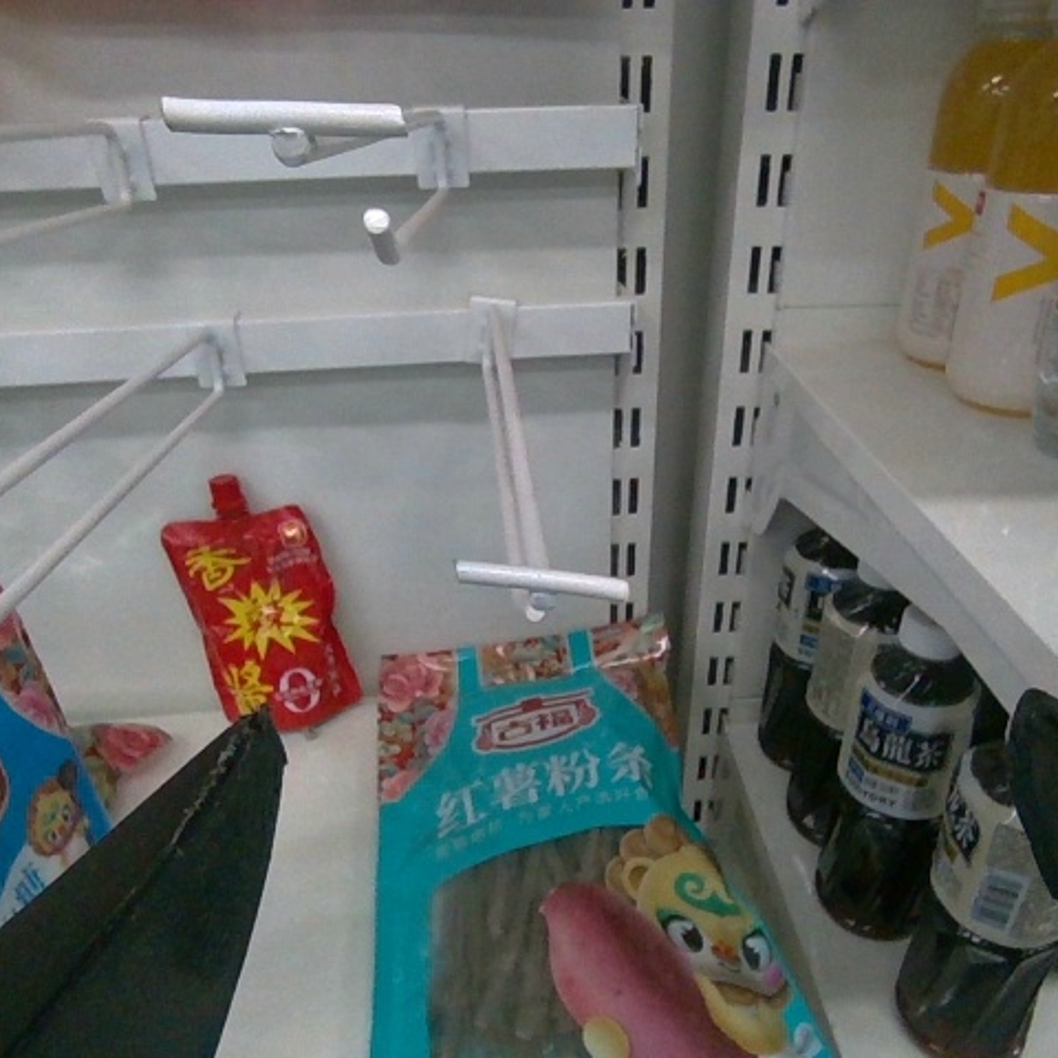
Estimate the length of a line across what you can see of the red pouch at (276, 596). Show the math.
Physical span: about 9.0 cm
Edge pixels: (200, 625), (330, 577)
Apparent span = sqrt((330 - 200)^2 + (625 - 577)^2) = 139 px
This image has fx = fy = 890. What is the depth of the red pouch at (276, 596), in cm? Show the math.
Depth = focal length * physical span / apparent span = 890 * 9.0 / 139 = 57.6 cm
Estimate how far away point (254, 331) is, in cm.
46.8
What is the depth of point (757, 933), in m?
0.43
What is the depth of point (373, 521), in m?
0.57
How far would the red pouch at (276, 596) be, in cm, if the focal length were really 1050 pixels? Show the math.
Depth = focal length * physical span / apparent span = 1050 * 9.0 / 139 = 68.0 cm
